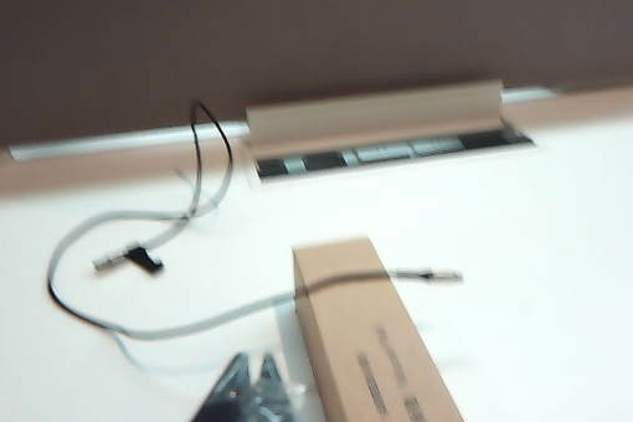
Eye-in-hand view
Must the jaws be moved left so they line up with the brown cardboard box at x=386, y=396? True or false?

False.

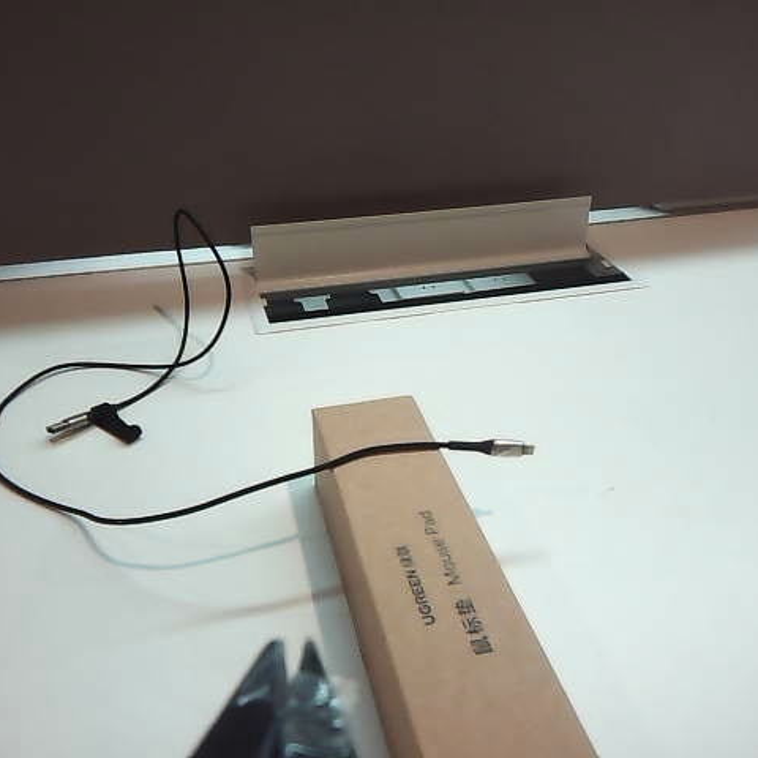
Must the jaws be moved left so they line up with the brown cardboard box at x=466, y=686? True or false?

False.

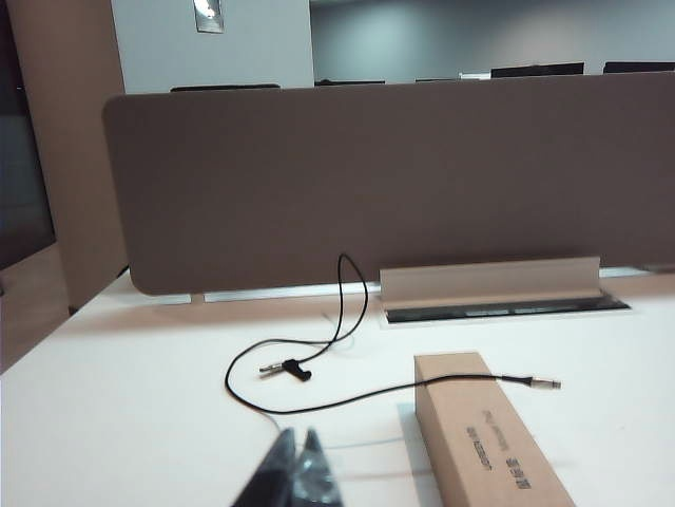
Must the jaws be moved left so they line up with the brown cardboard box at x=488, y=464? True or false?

False.

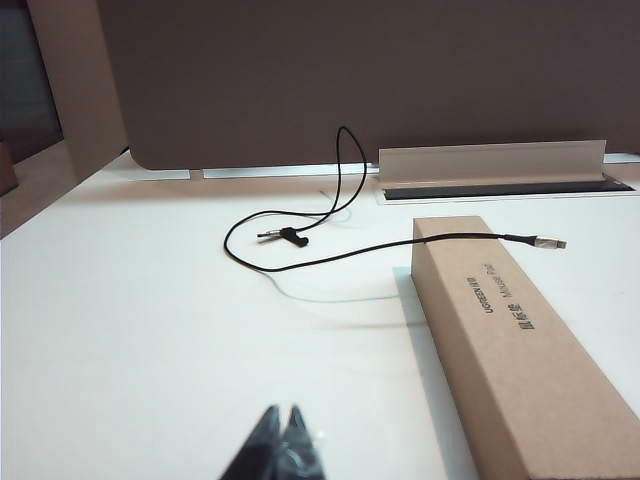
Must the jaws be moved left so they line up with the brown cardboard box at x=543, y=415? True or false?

False.

